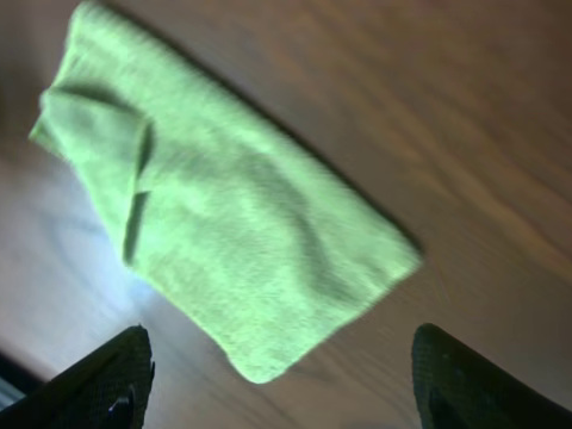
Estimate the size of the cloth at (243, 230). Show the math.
Actual size ≈ 30.9 cm
Opposite edges: (64, 58), (343, 325)
Size in the image = √((343 − 64)² + (325 − 58)²) = 386 px
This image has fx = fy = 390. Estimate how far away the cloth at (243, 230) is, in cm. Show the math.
Distance from the camera = focal length × actual size ÷ size in the image = 390 × 30.9 ÷ 386 = 31.2 cm
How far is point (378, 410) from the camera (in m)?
0.345
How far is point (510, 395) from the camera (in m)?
0.064
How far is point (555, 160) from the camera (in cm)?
26.7
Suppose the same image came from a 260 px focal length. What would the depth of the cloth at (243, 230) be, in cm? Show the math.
Distance from the camera = focal length × actual size ÷ size in the image = 260 × 30.9 ÷ 386 = 20.8 cm
